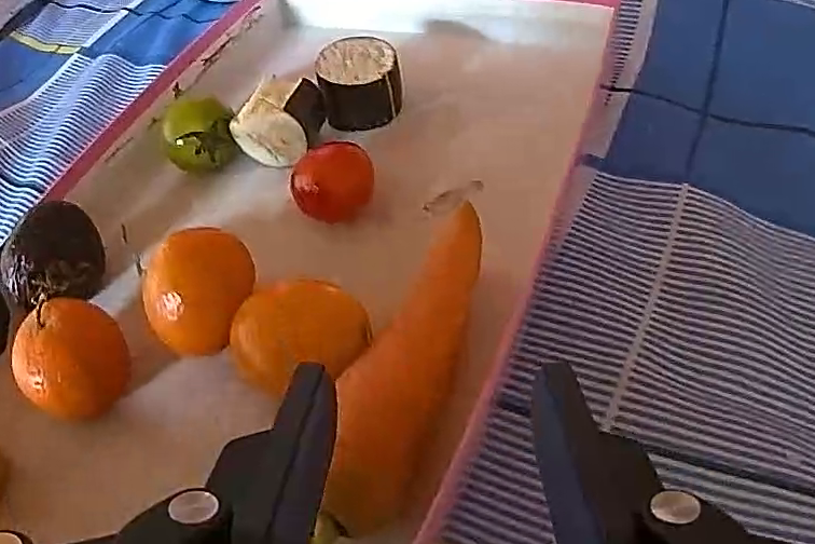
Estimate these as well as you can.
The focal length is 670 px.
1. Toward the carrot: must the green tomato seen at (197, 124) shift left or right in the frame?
Right
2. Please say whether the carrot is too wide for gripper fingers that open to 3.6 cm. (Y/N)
N
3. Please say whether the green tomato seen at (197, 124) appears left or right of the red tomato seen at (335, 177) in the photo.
Left
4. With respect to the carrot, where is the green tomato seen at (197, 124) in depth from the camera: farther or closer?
Farther
